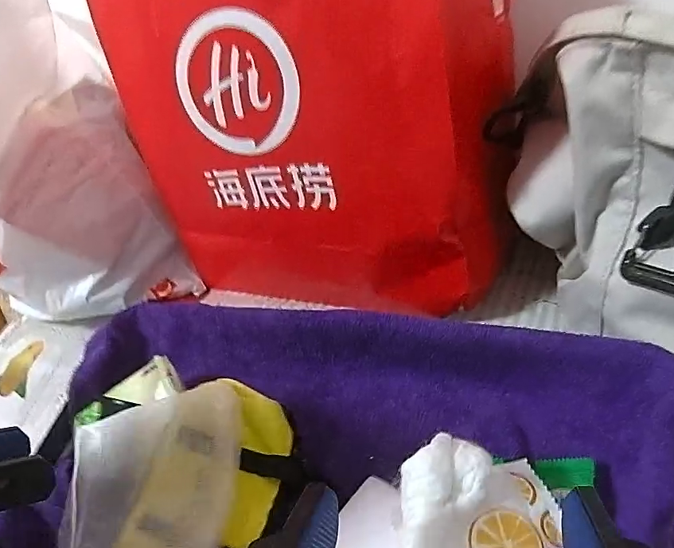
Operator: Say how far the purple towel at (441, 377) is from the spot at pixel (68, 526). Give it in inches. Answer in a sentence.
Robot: Measured point to point, the purple towel at (441, 377) and the spot at pixel (68, 526) are 8.3 inches apart.
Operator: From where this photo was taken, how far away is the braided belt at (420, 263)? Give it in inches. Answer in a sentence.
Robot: The camera can't see the braided belt from here.
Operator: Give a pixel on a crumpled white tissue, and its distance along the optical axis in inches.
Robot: (449, 473), 5.8 inches
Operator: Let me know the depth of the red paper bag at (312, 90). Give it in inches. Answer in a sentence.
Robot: The red paper bag at (312, 90) has a depth from the camera of 9.0 inches.
